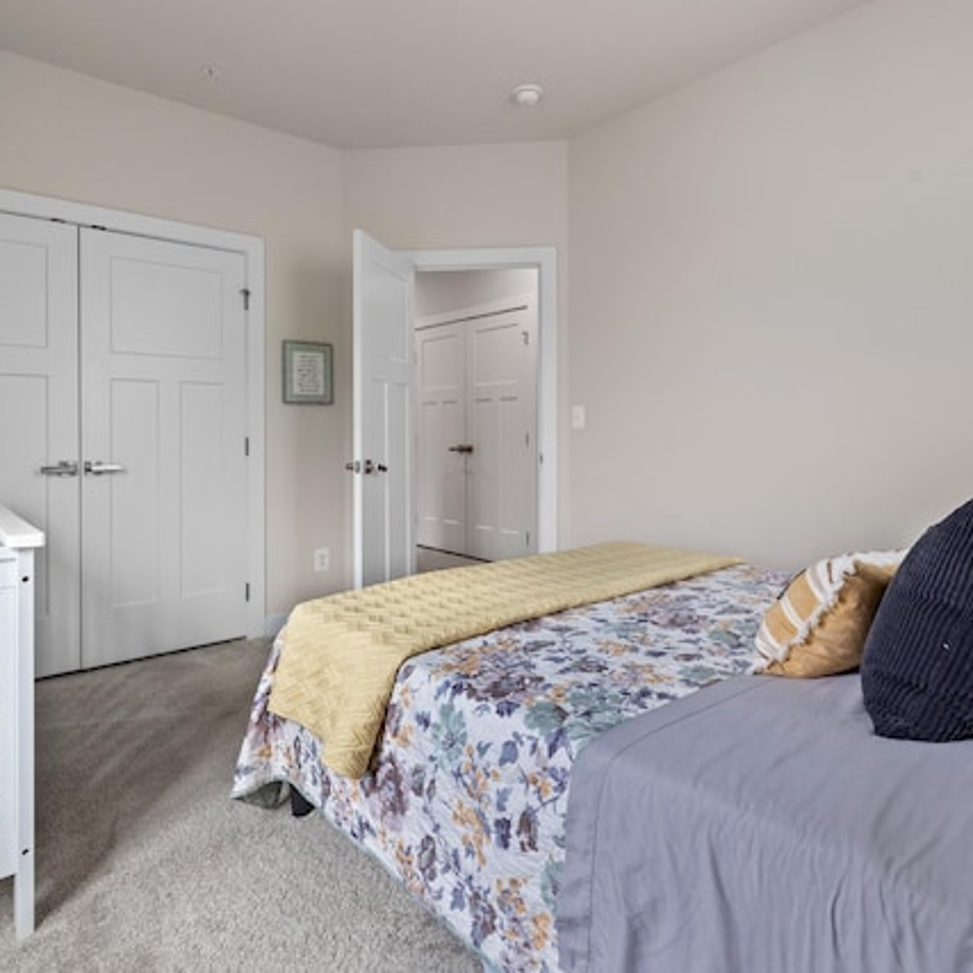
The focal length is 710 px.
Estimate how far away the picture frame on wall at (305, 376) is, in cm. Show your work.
Opposite edges: (307, 340), (307, 405)
True size ≈ 33.8 cm
Size in pixels = 405 - 340 = 65 px
Distance = focal length · true size / size in pixels = 710 · 33.8 / 65 = 369.2 cm
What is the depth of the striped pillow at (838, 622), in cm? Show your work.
Opposite edges: (754, 670), (906, 552)
True size ≈ 35.6 cm
Size in pixels = √((906 - 754)² + (670 - 552)²) = 192 px
Distance = focal length · true size / size in pixels = 710 · 35.6 / 192 = 131.6 cm
